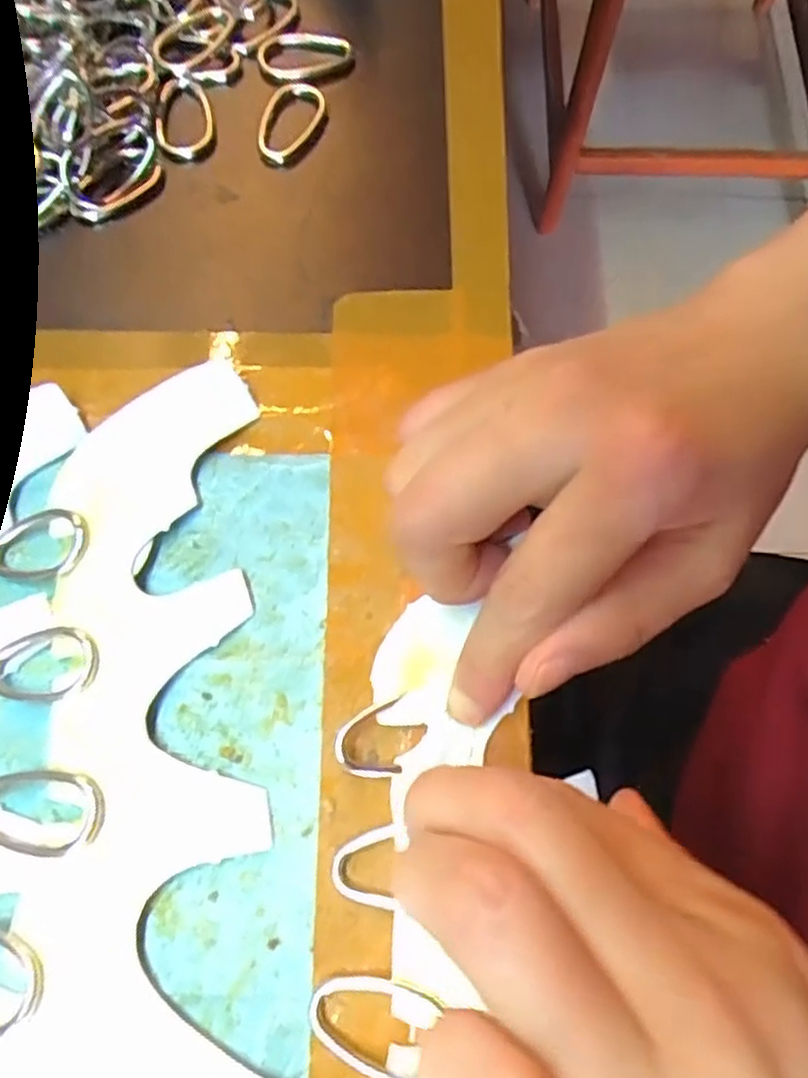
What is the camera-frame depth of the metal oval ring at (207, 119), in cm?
25.0
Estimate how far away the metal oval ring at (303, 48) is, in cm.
25.6
